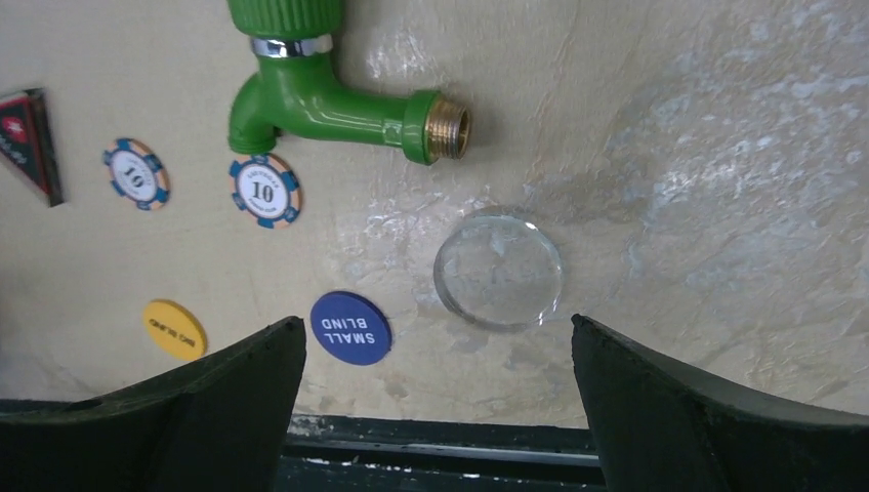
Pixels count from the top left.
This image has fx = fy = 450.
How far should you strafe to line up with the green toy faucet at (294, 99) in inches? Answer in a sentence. Taken left-right from the claw, the green toy faucet at (294, 99) is located 2.1 inches to the left.
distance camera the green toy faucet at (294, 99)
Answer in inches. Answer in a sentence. The estimated depth of the green toy faucet at (294, 99) from the camera is 6.6 inches.
